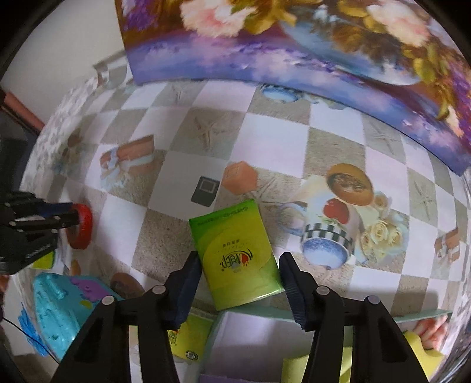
width (the green tissue pack at 235,253): 4.4 centimetres
the green tissue pack at 235,253 / the teal-rimmed box at 265,311 distance: 5.4 centimetres
the teal-rimmed box at 265,311 depth (from camera): 11.7 centimetres
